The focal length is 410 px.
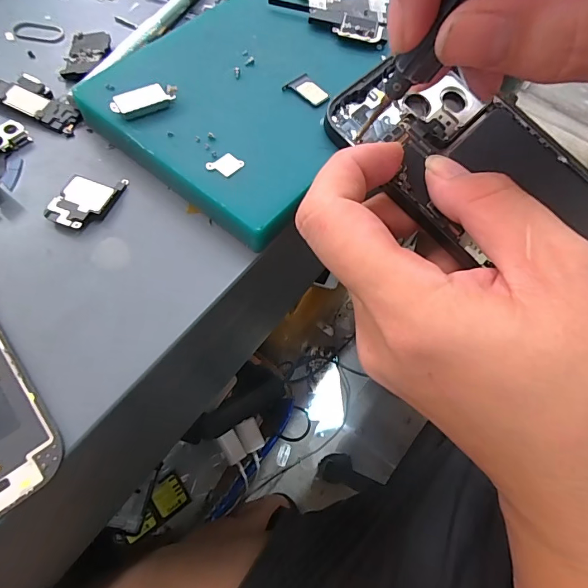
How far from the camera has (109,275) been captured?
0.154m

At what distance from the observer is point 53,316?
144 mm

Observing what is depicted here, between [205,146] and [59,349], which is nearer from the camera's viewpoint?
[59,349]

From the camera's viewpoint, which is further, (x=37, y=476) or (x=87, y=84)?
(x=87, y=84)

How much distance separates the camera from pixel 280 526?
13.65 inches

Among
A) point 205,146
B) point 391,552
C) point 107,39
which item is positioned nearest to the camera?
point 205,146

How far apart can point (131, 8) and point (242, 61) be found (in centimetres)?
9.3

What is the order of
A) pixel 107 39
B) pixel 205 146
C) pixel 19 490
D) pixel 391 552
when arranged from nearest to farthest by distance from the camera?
1. pixel 19 490
2. pixel 205 146
3. pixel 107 39
4. pixel 391 552

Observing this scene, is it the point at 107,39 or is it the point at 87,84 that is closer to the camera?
the point at 87,84

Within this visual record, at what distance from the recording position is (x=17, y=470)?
123 mm

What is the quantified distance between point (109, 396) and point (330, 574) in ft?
0.852

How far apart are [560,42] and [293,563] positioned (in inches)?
13.55

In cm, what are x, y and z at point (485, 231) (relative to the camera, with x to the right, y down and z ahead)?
(6.5, -2.1, 13.9)

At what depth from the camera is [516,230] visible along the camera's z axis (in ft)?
0.433

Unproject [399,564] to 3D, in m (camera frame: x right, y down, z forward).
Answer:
(0.082, 0.211, 0.317)

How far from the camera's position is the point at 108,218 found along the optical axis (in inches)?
6.56

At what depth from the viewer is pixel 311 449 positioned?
0.816 meters

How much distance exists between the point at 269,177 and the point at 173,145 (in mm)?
41

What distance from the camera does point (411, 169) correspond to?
0.169 meters

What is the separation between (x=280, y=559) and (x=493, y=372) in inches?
10.74

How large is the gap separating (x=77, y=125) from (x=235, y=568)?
0.322 m

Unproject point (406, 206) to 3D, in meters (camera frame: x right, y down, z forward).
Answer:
(0.046, -0.036, 0.167)

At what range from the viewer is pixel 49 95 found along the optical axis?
19.2 centimetres
